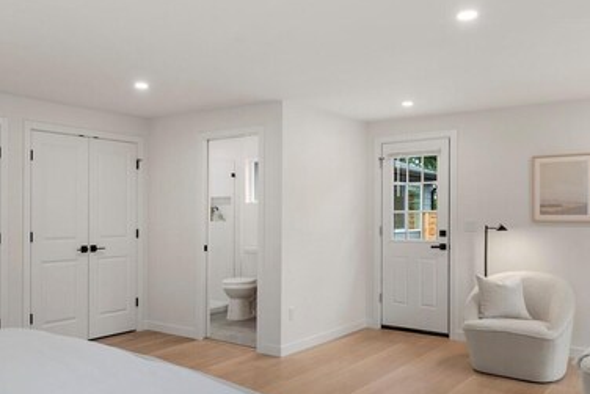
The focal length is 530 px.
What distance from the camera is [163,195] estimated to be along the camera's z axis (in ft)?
18.6

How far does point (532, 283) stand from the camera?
182 inches

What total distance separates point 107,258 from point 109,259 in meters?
0.03

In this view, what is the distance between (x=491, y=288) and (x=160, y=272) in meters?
3.36

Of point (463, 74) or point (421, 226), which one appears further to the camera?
point (421, 226)

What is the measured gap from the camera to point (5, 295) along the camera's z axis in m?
4.47

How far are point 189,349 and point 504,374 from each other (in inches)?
110

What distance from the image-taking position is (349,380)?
411 cm

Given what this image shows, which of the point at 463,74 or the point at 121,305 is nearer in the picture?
the point at 463,74

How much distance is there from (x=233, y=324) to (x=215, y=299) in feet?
3.99

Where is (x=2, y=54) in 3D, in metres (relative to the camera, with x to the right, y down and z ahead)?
(-1.93, -0.94, 3.38)

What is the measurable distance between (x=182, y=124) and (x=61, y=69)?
6.09ft

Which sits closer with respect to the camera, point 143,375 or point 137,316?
point 143,375

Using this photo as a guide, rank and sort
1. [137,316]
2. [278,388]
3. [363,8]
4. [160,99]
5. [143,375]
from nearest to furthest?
[143,375], [363,8], [278,388], [160,99], [137,316]

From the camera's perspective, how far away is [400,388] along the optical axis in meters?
3.94

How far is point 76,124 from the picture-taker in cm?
508

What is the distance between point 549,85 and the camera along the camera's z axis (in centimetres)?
437

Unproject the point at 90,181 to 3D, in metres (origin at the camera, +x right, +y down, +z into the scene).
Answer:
(-2.08, -0.16, 5.22)

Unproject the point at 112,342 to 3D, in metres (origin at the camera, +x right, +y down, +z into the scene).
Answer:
(-1.85, 1.48, 5.17)

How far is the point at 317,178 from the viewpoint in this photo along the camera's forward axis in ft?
17.3

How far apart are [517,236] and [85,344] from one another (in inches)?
164

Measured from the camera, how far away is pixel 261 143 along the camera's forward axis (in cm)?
493

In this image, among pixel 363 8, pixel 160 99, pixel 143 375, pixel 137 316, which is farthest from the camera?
pixel 137 316
